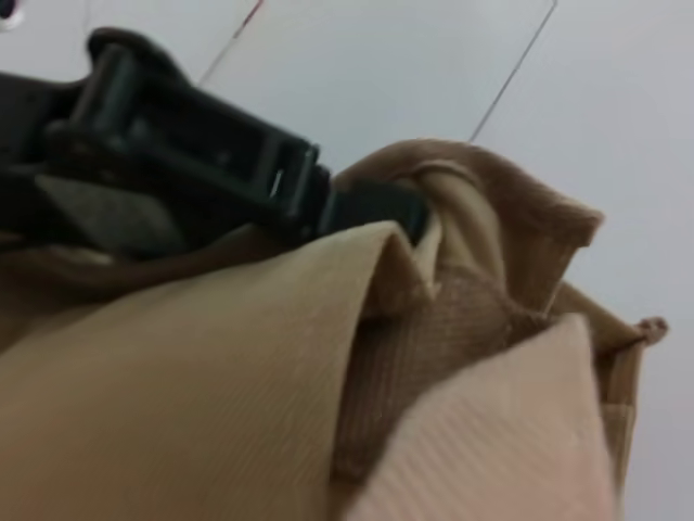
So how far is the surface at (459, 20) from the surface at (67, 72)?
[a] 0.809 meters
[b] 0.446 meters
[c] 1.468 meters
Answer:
b
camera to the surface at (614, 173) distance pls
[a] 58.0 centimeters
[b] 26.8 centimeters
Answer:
a
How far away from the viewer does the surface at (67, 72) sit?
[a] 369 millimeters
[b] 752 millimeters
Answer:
b
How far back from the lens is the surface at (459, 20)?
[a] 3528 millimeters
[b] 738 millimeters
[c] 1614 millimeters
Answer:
b
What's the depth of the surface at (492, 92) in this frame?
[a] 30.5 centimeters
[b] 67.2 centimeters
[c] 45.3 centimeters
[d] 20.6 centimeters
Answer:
b
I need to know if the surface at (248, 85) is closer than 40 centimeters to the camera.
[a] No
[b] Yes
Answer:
a
